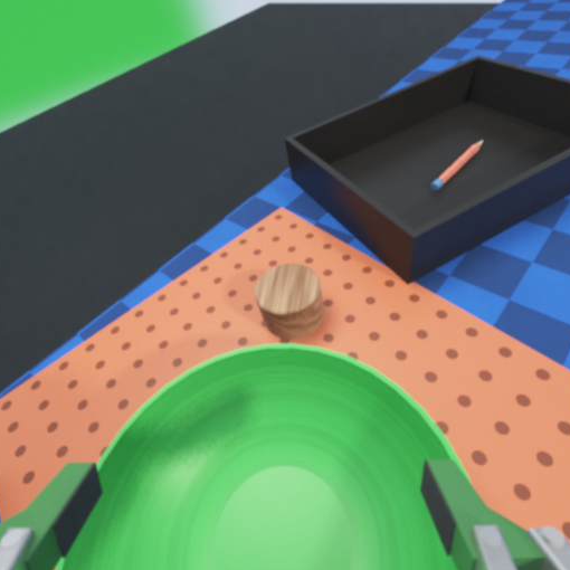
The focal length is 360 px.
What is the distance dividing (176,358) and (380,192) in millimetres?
265

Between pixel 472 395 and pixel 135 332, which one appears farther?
pixel 135 332

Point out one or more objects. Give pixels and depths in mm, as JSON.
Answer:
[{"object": "pencil", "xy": [455, 167], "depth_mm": 379}, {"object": "cylinder", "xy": [290, 301], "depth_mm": 266}, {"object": "bowl", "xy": [266, 493], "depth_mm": 212}, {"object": "bin", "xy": [430, 141], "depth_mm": 434}]

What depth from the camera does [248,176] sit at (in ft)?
7.311

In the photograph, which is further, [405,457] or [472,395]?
[472,395]

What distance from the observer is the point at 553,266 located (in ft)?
0.952

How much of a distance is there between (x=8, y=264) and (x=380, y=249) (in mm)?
2402

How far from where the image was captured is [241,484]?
0.218m

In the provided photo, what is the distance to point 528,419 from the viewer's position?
0.714ft

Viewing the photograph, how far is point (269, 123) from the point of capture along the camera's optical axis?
2.652 m

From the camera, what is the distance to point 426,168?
0.400 metres

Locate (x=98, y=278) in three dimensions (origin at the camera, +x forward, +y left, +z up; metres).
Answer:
(1.831, 0.945, 0.031)

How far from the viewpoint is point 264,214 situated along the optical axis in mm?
404

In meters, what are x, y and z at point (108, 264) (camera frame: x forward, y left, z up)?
(1.894, 0.924, 0.109)

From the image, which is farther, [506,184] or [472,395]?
[506,184]

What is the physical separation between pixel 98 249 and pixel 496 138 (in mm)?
2027

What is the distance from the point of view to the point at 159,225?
204.9 cm

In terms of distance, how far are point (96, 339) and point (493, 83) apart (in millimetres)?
528
